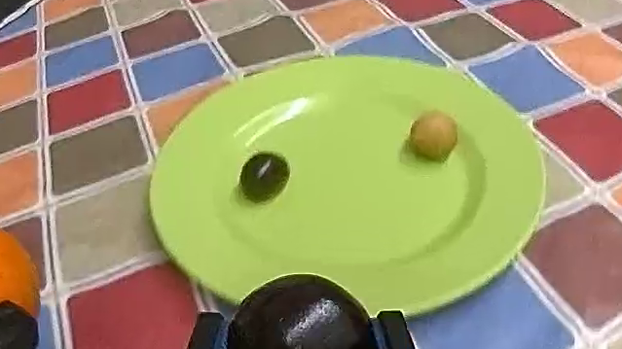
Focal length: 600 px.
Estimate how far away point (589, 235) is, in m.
0.295
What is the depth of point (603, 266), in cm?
27.8
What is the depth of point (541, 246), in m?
0.293
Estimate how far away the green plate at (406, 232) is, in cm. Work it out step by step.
Physical span ≈ 21.5 cm
Edges: (154, 169), (542, 196)
Apparent span = sqrt((542 - 154)^2 + (196 - 169)^2) = 389 px
Distance from the camera = focal length * physical span / apparent span = 600 * 21.5 / 389 = 33.2 cm
